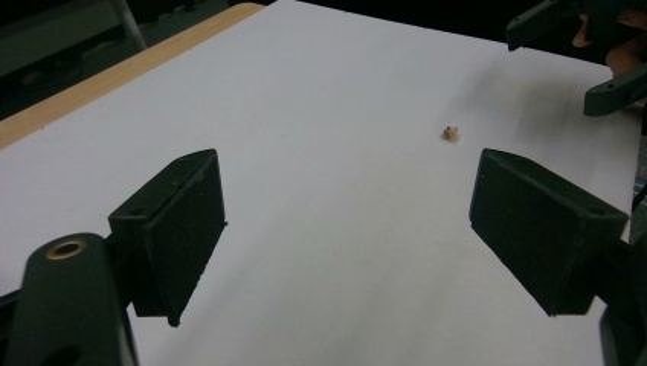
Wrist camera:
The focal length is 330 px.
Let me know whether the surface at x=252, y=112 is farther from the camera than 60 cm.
no
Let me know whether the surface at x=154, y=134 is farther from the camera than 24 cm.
yes
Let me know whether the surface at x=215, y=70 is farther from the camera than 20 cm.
yes
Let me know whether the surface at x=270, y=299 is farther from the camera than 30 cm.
no
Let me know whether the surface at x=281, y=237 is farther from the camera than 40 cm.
no
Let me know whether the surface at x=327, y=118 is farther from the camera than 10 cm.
yes
